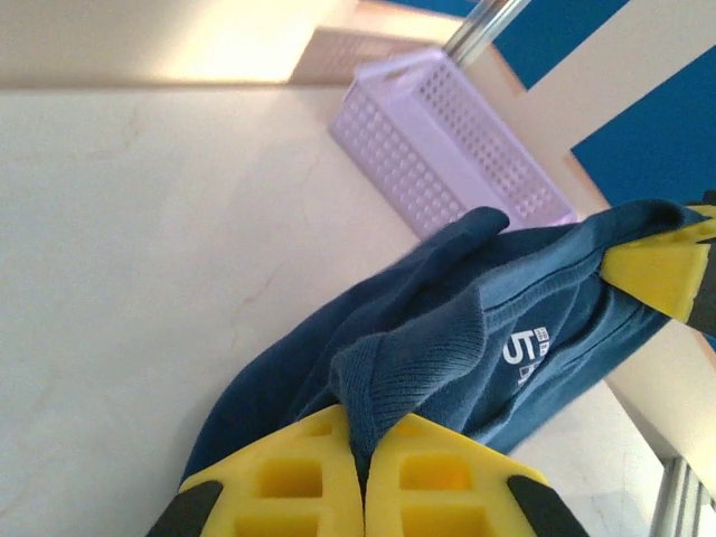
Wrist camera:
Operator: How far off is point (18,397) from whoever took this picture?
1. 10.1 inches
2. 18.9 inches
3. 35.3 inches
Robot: 1.
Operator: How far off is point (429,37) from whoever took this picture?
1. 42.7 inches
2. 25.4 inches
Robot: 2.
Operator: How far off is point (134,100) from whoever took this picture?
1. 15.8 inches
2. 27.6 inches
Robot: 1.
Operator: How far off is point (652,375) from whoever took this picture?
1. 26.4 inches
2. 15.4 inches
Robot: 1.
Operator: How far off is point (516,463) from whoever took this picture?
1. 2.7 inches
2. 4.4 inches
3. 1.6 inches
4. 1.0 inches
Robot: 1.
